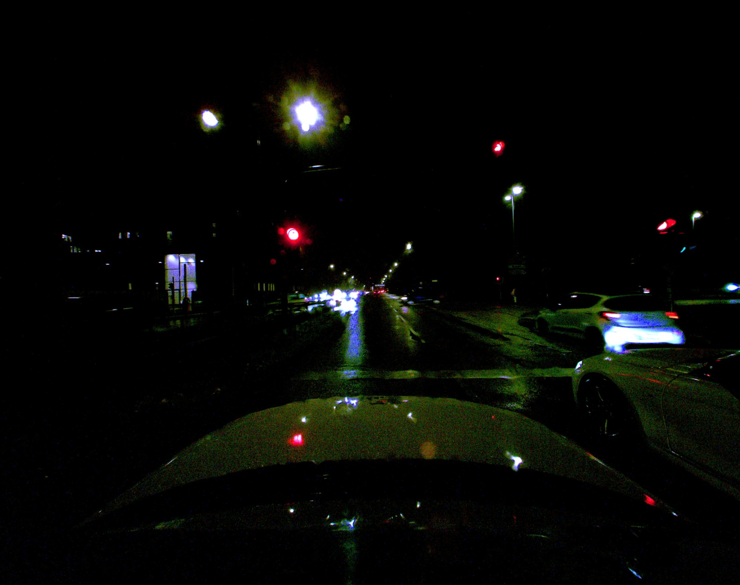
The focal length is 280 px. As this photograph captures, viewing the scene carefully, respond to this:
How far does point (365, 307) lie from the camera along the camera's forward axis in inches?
1670

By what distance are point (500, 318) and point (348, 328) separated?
26.7ft

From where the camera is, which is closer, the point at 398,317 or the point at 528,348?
the point at 528,348

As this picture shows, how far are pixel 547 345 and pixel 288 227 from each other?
8.33 metres

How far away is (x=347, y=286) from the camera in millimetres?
42282

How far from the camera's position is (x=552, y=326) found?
8676 millimetres

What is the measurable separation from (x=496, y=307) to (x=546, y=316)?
12761 mm

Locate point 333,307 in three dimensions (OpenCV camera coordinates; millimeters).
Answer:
(-2295, 880, 15248)

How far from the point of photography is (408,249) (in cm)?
5622

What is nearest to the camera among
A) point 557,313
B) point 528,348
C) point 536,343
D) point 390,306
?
point 528,348

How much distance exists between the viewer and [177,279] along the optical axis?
28132 mm

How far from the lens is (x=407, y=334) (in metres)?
9.97

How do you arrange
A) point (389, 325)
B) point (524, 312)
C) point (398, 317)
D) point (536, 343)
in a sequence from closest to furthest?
point (536, 343) < point (389, 325) < point (398, 317) < point (524, 312)

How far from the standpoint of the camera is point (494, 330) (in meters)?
10.3

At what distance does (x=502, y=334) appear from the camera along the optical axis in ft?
31.3

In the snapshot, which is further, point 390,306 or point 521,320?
point 390,306

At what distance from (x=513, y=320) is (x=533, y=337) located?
481 cm

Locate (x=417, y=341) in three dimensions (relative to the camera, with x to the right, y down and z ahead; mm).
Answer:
(1314, 1543, 8527)

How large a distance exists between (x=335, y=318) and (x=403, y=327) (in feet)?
12.5

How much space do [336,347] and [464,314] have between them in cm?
1081

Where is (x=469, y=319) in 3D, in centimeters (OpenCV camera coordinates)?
(471, 143, 1388)

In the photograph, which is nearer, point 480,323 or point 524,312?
point 480,323

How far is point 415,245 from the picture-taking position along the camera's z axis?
5858cm
